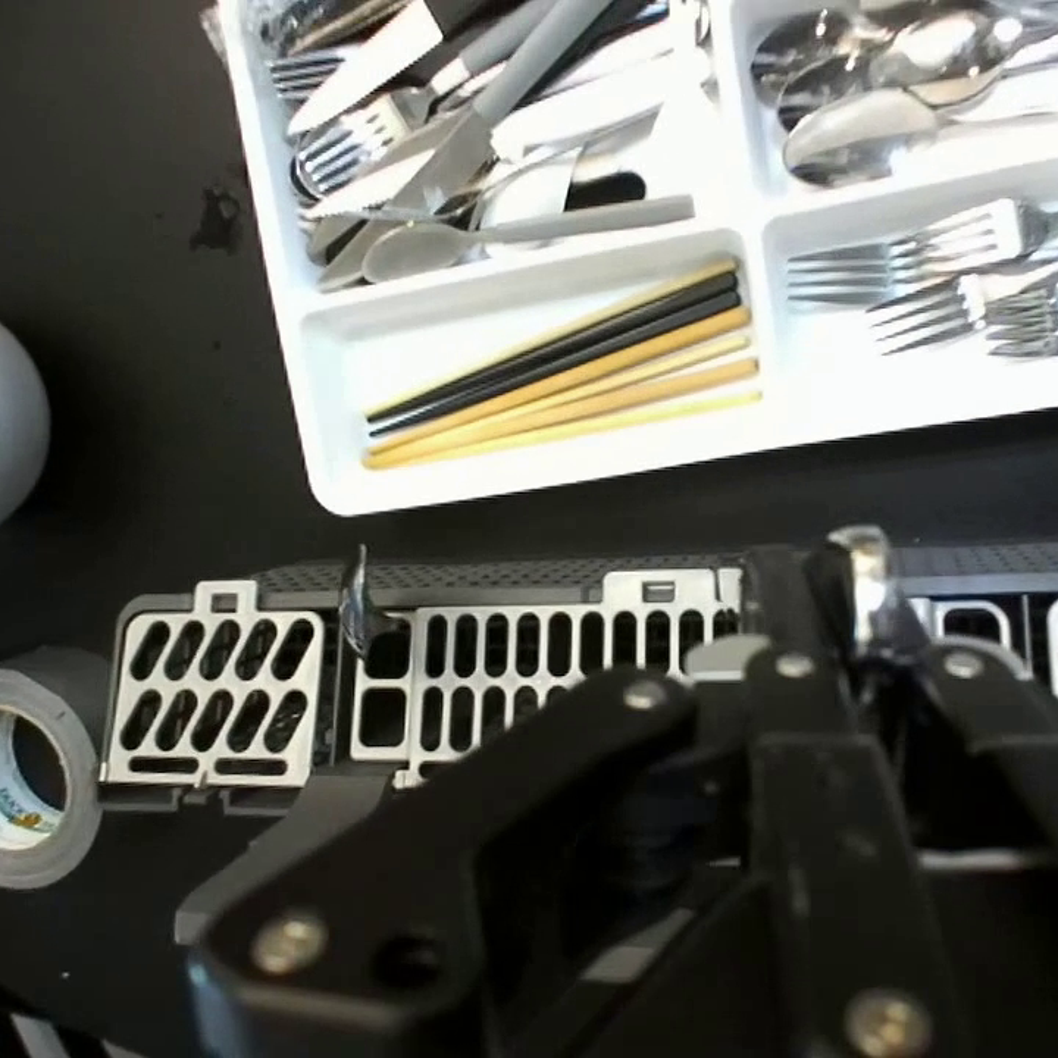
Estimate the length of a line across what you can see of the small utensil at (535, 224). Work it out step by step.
Physical size ≈ 14.5 cm
Opposite edges: (364, 260), (675, 195)
Size in pixels = √((675 − 364)² + (260 − 195)²) = 318 px
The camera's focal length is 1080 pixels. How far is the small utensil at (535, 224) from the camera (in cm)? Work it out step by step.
Depth = focal length × physical size / size in pixels = 1080 × 14.5 / 318 = 49.2 cm
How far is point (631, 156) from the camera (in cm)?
49.3
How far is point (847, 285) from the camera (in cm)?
47.6
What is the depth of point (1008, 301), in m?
0.462
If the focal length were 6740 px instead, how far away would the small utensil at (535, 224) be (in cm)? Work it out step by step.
Depth = focal length × physical size / size in pixels = 6740 × 14.5 / 318 = 307.3 cm
